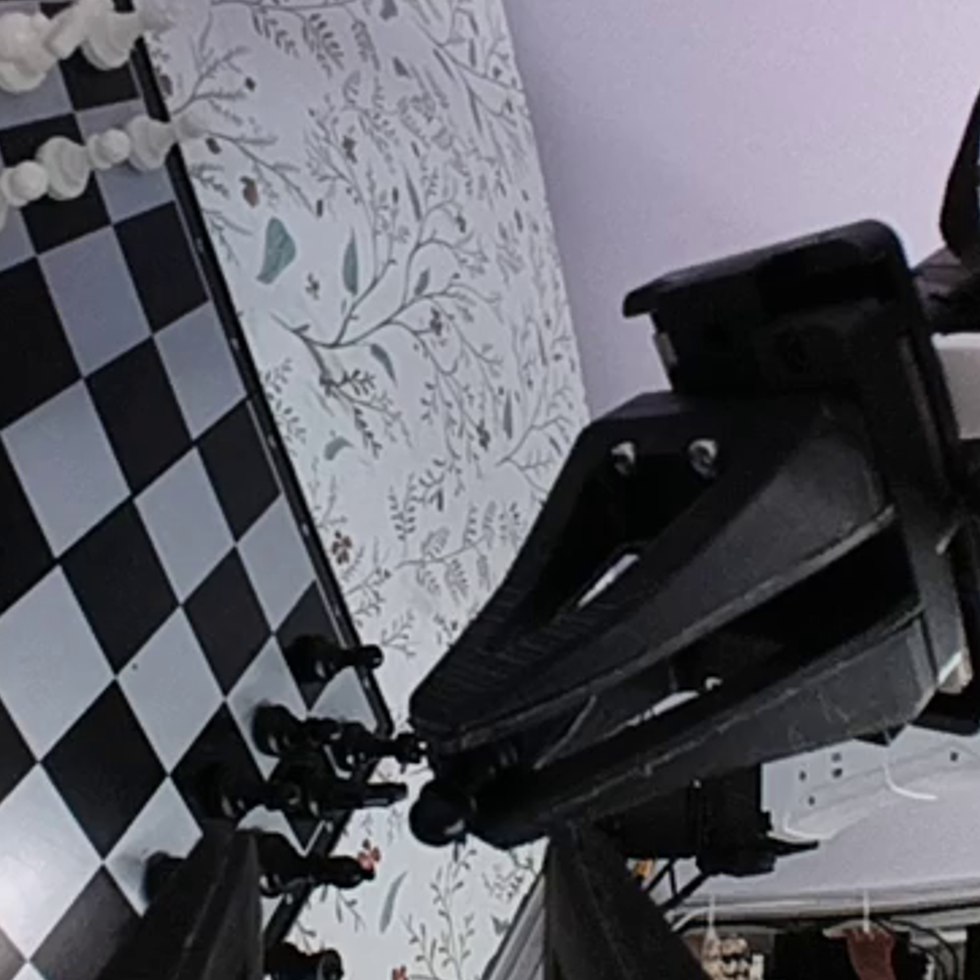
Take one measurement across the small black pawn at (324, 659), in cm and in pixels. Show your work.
True size ≈ 3.1 cm
Edges: (288, 659), (383, 659)
Apparent size = 383 - 288 = 95 px
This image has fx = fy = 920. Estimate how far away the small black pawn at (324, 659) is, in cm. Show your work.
Depth = focal length × true size / apparent size = 920 × 3.1 / 95 = 30.0 cm
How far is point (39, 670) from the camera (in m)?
0.185
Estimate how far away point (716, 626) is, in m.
0.126
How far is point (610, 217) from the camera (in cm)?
77.5
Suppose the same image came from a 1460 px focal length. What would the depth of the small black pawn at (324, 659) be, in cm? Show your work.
Depth = focal length × true size / apparent size = 1460 × 3.1 / 95 = 47.6 cm
